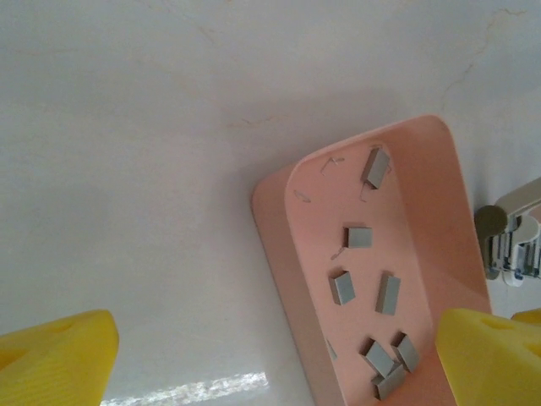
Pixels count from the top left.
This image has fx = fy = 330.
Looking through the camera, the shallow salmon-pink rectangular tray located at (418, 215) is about 9.3 in away.
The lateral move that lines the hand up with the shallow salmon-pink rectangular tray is 4.0 in right.
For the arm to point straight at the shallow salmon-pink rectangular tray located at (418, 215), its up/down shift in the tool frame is 1.5 in down.
